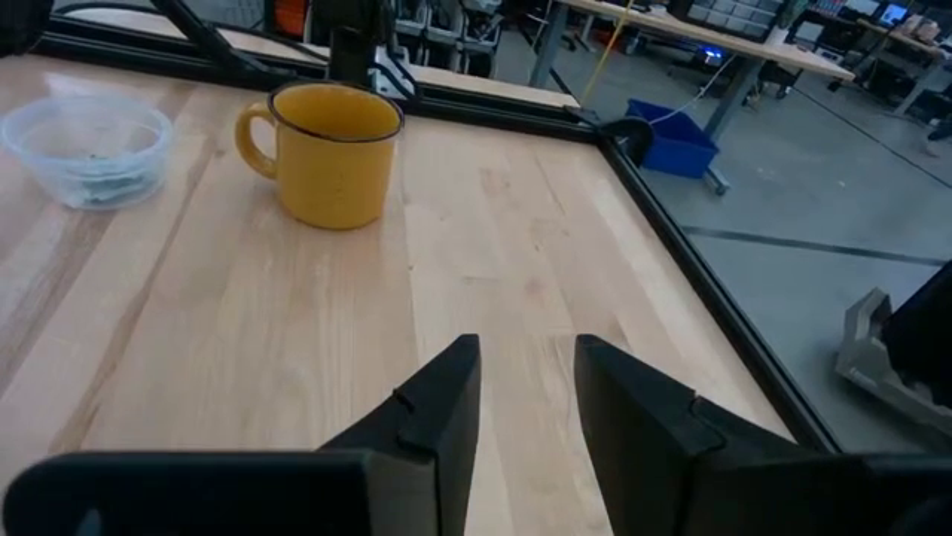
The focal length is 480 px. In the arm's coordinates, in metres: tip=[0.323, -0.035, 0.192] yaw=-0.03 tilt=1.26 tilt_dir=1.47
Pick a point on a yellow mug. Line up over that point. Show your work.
Yellow mug: at (345, 188)
Going straight down, the gripper lands: below the image
Error right in the image ≈ -0.093 m
Error up in the image ≈ 0.282 m
Image right, in the arm's axes = (cos(yaw), sin(yaw)) = (cos(-0.03), sin(-0.03)) = (1.000, -0.030)
Image up, in the arm's axes = (-sin(yaw), cos(yaw)) = (0.030, 1.000)
Move = error right · image right + error up · image up = -0.093 · (1.000, -0.030) + 0.282 · (0.030, 1.000) = (-0.085, 0.285) m
Goal = tip + move = (0.323, -0.035) + (-0.085, 0.285) = (0.238, 0.250) m
Length of the move = √((-0.085)² + 0.285²) = 0.297 m
Lined up before moving (within 0.02 m)? 0.297 ≥ 0.02, so no
